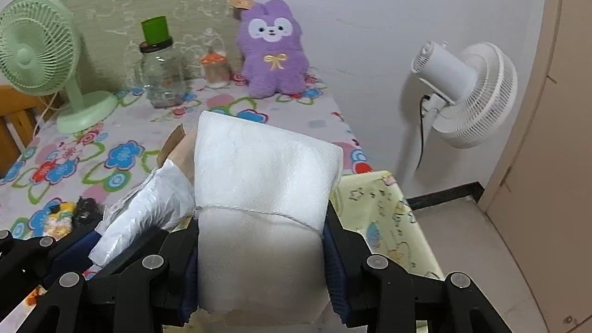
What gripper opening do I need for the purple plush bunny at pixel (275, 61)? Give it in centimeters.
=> 12.0
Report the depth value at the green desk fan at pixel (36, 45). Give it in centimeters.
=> 37.8
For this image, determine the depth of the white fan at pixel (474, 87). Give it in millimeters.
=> 532
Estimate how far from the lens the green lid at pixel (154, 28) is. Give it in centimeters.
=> 49.1
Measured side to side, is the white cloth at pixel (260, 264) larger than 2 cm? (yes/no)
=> yes
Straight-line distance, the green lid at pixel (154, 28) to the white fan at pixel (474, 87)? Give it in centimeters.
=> 70.9
